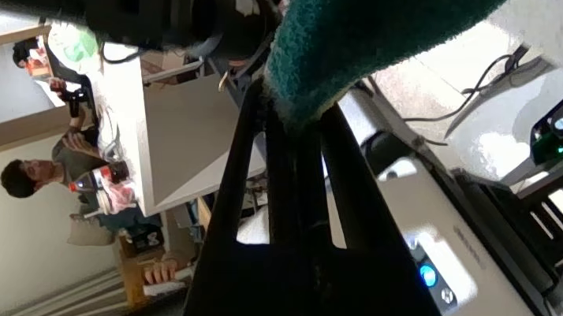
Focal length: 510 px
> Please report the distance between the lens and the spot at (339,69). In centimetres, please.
About 10.8cm from the camera.
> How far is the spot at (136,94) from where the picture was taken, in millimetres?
Maybe 1445mm.
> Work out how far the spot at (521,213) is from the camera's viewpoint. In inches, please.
The depth is 31.4in.
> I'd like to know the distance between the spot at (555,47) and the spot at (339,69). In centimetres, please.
It's about 24.7cm.
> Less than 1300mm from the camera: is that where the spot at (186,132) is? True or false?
False.
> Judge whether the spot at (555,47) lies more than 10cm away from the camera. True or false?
True.
